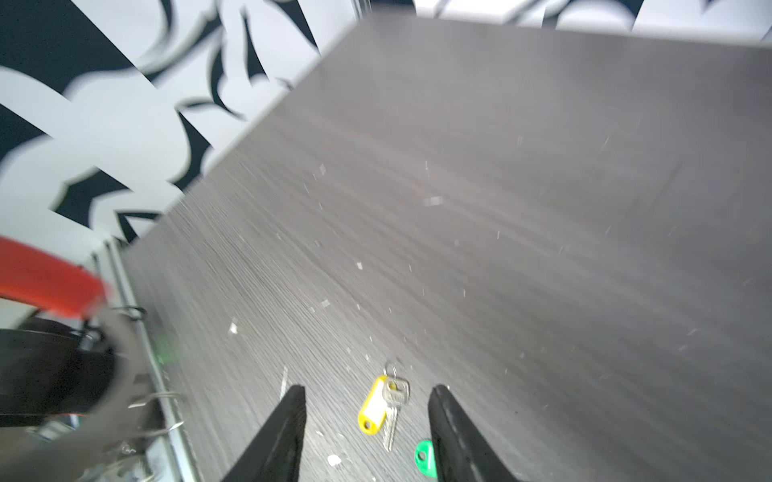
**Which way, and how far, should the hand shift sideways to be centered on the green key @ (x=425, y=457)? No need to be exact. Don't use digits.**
Two inches right

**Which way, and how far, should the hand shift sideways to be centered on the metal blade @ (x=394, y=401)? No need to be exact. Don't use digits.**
One inch right

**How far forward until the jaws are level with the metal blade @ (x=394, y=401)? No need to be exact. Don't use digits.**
Four inches

